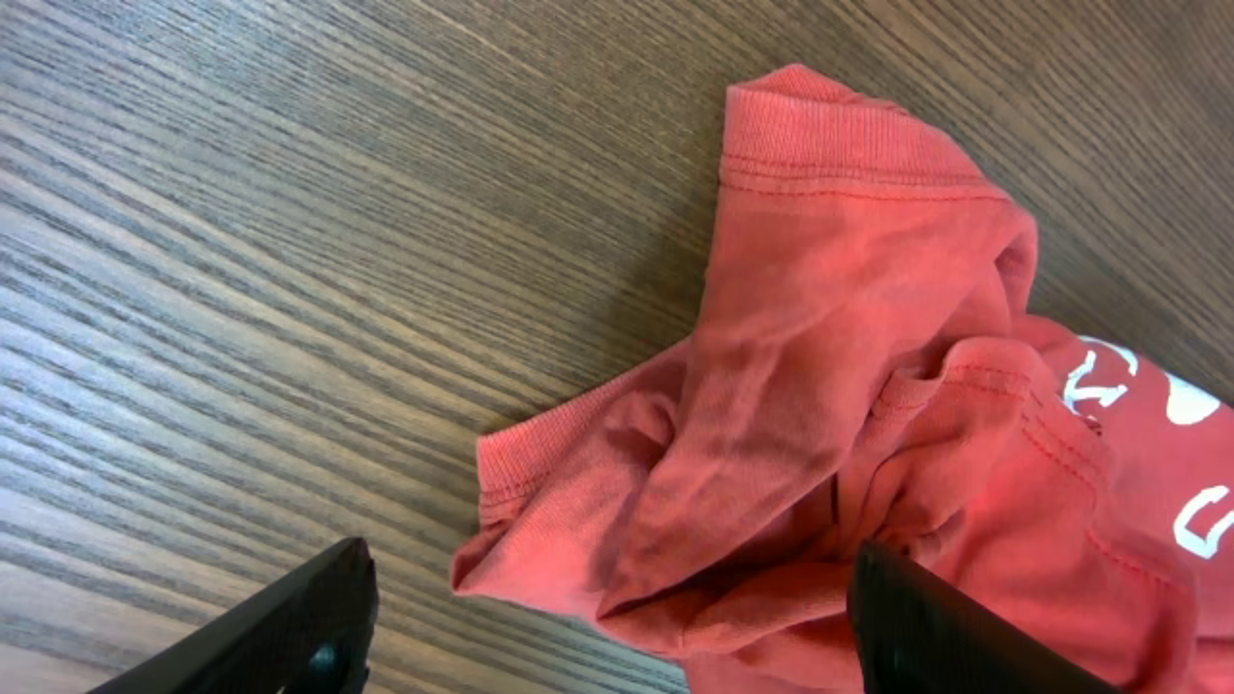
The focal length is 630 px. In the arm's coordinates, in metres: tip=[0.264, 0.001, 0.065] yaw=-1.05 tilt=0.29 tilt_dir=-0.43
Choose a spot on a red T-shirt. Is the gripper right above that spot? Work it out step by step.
Red T-shirt: pixel (777, 444)
Where the gripper would land: (544, 390)
Error right in the image ≈ 0.050 m
Error up in the image ≈ -0.003 m
Image right, in the arm's axes = (cos(yaw), sin(yaw)) = (cos(-1.05), sin(-1.05)) = (0.498, -0.867)
Image up, in the arm's axes = (-sin(yaw), cos(yaw)) = (0.867, 0.498)
Move = error right × image right + error up × image up = 0.050 × (0.498, -0.867) + (-0.003) × (0.867, 0.498) = (0.022, -0.045) m
Target = tip + move = (0.264, 0.001) + (0.022, -0.045) = (0.286, -0.044) m
Length of the move = √(0.022² + (-0.045)²) = 0.050 m
Lined up (within 0.02 m)? 0.050 ≥ 0.02, so no
